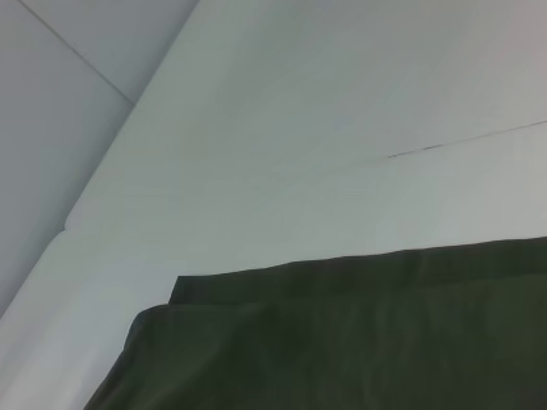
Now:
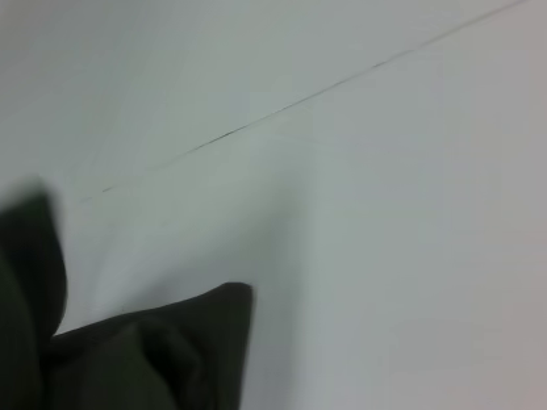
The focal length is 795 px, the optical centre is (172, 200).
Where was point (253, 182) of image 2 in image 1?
out of view
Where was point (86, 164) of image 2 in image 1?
[403, 117]
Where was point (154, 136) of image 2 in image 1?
[495, 97]
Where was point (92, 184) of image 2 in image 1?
[411, 139]
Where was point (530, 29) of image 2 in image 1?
out of view
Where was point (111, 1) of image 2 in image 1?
out of view
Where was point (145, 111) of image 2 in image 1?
[484, 68]
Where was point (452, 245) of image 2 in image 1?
out of view
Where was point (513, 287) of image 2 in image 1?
out of view
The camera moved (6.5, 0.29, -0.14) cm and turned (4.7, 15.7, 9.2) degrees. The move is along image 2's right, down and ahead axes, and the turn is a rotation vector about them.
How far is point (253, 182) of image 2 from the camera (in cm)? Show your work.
Match in image 1: out of view, so can't triangulate
Depth ≈ 45.8 cm
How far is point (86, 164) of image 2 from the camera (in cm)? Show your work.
Match in image 1: (403, 117)
Lens distortion: small
With the camera's turn undone = (403, 117) rotated by (-4.7, -15.7, -9.2) degrees = (169, 167)
Parallax in x = 169 - 86 = 83 px
Pixels from centre = 169 - 172 = -3 px
Depth = (focal length * move right - pixels from centre * move ahead) / parallax = (795 * 6.5 - (-3) * (-0.14)) / 83 = (5167.5 - 0.42) / 83 = 5167.08 / 83 = 62.3 cm
